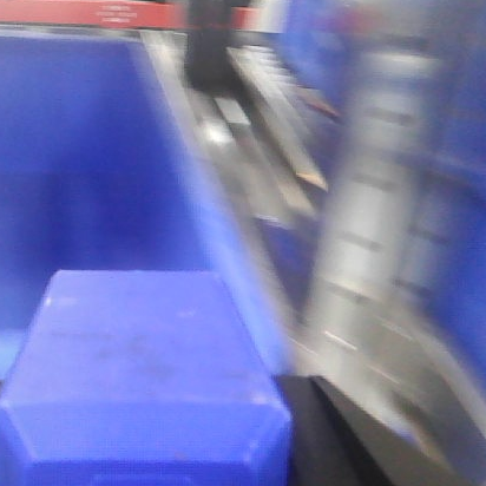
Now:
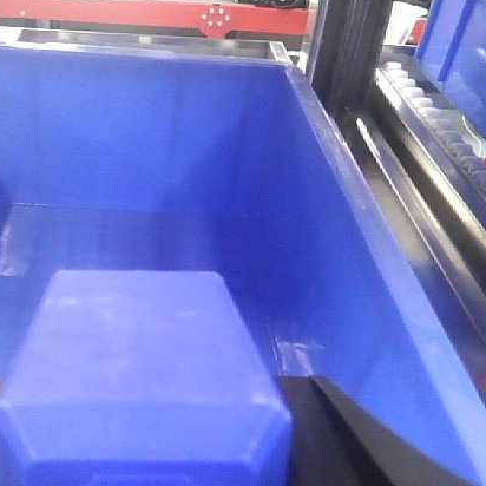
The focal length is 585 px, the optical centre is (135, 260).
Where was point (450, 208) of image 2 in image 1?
[296, 161]
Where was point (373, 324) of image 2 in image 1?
[187, 222]
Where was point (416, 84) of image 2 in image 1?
[283, 65]
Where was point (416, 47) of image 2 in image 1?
[280, 33]
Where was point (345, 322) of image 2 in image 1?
[175, 229]
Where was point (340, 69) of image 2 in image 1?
[211, 51]
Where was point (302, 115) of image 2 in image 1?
[152, 80]
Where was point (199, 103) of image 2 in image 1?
[76, 77]
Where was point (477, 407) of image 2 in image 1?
[236, 256]
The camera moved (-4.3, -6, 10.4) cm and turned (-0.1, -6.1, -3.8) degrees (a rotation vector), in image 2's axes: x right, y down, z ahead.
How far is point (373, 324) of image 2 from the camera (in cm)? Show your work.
Match in image 1: (187, 222)
Lens distortion: small
With the camera's turn undone = (187, 222) rotated by (0.1, 6.1, 3.8) degrees = (253, 226)
Disparity in x = 253 - 373 = -120 px
Pixels from centre = 253 - 135 = 118 px
Depth = (focal length * move right - pixels from centre * move ahead) / disparity = (585 * (-4.3) - 118 * 10.4) / (-120) = (-2515.5 - 1227.2) / (-120) = -3742.7 / (-120) = 31.2 cm
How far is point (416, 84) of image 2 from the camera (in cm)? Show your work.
Match in image 1: (283, 65)
Lens distortion: small
With the camera's turn undone = (283, 65) rotated by (0.1, 6.1, 3.8) degrees = (365, 70)
Disparity in x = 365 - 416 = -51 px
Pixels from centre = 365 - 135 = 230 px
Depth = (focal length * move right - pixels from centre * move ahead) / disparity = (585 * (-4.3) - 230 * 10.4) / (-51) = (-2515.5 - 2392) / (-51) = -4907.5 / (-51) = 96.2 cm
